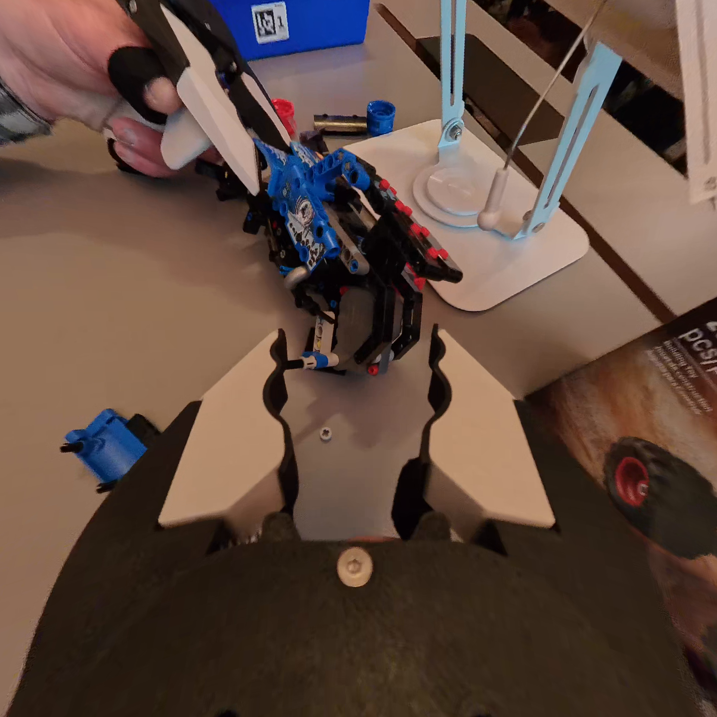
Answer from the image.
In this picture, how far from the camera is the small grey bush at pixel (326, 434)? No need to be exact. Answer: 19 centimeters
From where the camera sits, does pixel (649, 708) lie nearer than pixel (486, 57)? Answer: yes
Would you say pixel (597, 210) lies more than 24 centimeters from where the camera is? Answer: yes
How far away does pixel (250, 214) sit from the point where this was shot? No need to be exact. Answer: 19 centimeters
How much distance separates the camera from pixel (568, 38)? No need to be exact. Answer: 159 centimeters
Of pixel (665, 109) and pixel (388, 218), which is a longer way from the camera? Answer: pixel (665, 109)
